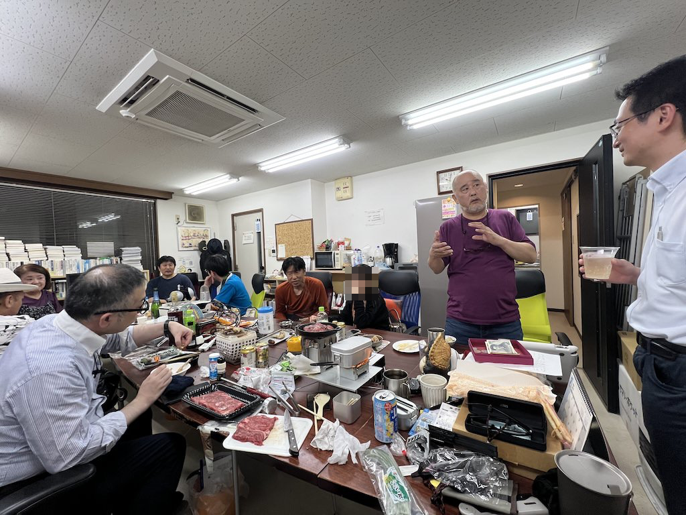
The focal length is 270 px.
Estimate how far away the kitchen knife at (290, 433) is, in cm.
96.4
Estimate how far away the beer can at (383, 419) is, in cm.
90.9
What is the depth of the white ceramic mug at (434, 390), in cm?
109.2
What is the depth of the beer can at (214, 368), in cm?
154.3
